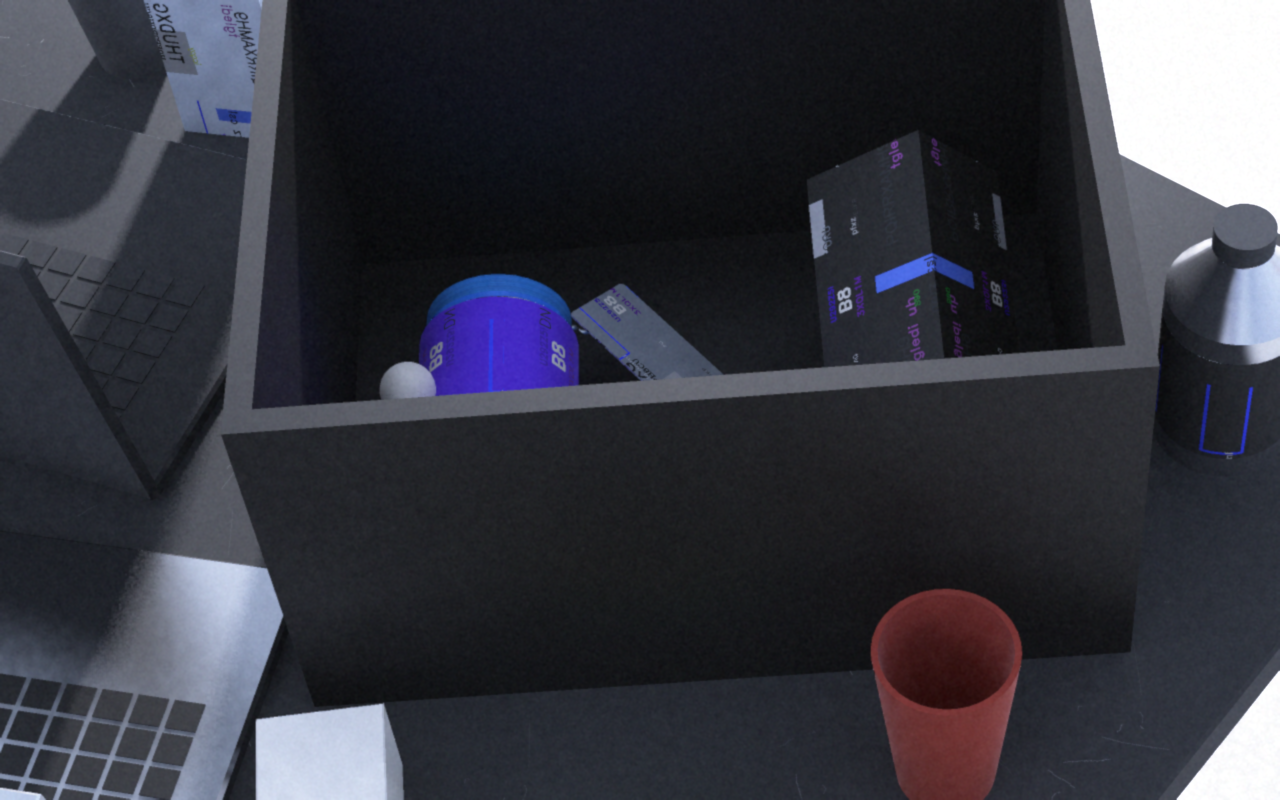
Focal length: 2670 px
- the bottle at (1222, 348) depth estimate: 1.28 m
- lens-to-card at (640, 337) distance: 1.40 m
- dist the cup at (946, 671) to point (985, 535): 0.07 m
